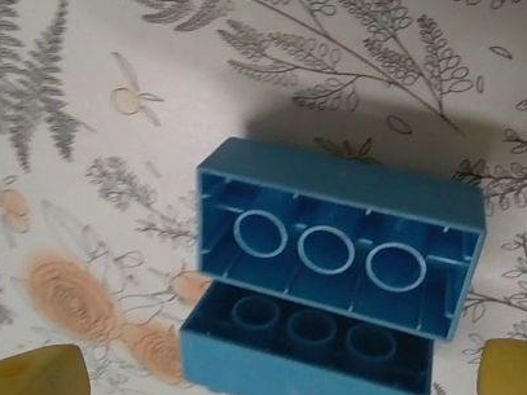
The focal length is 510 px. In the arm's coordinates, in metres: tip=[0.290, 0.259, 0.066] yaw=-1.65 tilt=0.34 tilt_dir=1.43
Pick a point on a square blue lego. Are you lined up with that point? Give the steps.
Square blue lego: at (355, 238)
Where the gripper would land: (323, 275)
Gap right in the image ≈ 0.006 m
Gap up in the image ≈ 0.011 m
Image right, in the arm's axes = (cos(yaw), sin(yaw)) = (cos(-1.65), sin(-1.65)) = (-0.079, -0.997)
Image up, in the arm's axes = (-sin(yaw), cos(yaw)) = (0.997, -0.079)
Move = gap right × image right + gap up × image up = 0.006 × (-0.079, -0.997) + 0.011 × (0.997, -0.079) = (0.010, -0.007) m
New position = tip + move = (0.290, 0.259) + (0.010, -0.007) = (0.300, 0.252) m
Distance to move = √(0.010² + (-0.007)²) = 0.012 m
Lined up (within 0.02 m)? 0.012 < 0.02, so yes
